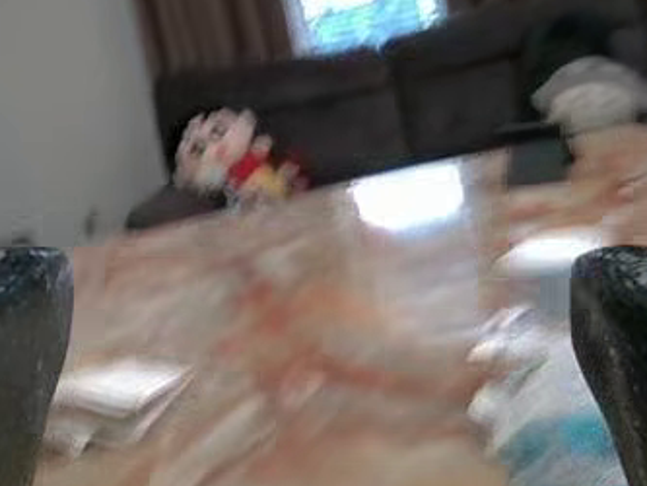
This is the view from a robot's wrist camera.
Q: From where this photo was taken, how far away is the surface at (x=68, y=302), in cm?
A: approx. 10.1cm
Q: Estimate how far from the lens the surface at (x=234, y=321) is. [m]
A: approx. 0.658m
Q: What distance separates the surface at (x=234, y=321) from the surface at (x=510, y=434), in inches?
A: approx. 15.8in
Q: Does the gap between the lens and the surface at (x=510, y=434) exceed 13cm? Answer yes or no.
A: yes
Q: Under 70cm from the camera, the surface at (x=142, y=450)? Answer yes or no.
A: yes
